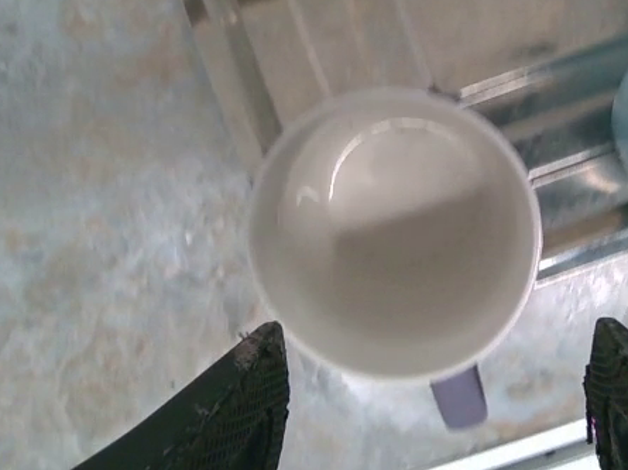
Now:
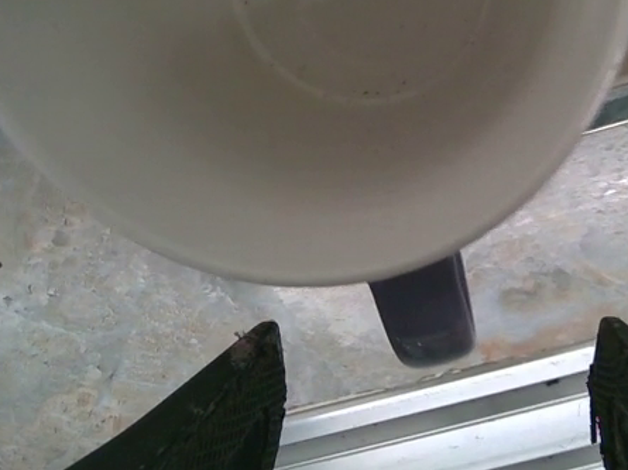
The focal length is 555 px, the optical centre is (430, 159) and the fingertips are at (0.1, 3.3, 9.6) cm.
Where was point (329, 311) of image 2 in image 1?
[391, 407]
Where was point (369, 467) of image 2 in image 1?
out of view
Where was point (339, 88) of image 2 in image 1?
[395, 260]
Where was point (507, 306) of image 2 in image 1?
[511, 397]
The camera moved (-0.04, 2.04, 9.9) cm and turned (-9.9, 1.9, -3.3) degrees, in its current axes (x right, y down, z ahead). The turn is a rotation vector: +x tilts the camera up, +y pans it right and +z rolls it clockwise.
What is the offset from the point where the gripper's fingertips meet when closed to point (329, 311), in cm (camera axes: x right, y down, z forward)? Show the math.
Same point in image 1: (391, 407)
Lens distortion: small
With the camera's turn undone = (391, 407) rotated by (9.9, -1.9, 3.3) degrees = (364, 297)
Shift in x = 364 - 329 = 35 px
Pixels from centre = 364 - 430 = -66 px
Depth = (focal length * move right - pixels from centre * move ahead) / shift = (555 * (-0.04) - (-66) * 9.9) / 35 = (-22.2 - (-653.4)) / 35 = 631.2 / 35 = 18.0 cm
Right of the camera = (x - centre x) * depth / focal length = (329 - 430) * 18.0 / 555 = -3.3 cm
Down from the camera = (y - centre y) * depth / focal length = (311 - 159) * 18.0 / 555 = 4.9 cm
From the fingertips = (right, down, depth) - fingertips = (-3.3, 4.9, 18.0) - (0.1, 3.3, 9.6) = (-3.4, 1.6, 8.4) cm
Between the fingers? no
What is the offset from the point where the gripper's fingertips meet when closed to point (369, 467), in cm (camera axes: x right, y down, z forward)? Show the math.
Same point in image 1: out of view, so can't triangulate
Depth by eye ~ 18.5 cm
Right of the camera = (x - centre x) * depth / focal length = (369 - 430) * 18.5 / 555 = -2.0 cm
Down from the camera = (y - centre y) * depth / focal length = (467 - 159) * 18.5 / 555 = 10.3 cm
From the fingertips = (right, down, depth) - fingertips = (-2.0, 10.3, 18.5) - (0.1, 3.3, 9.6) = (-2.1, 7.0, 8.9) cm
Between the fingers? no
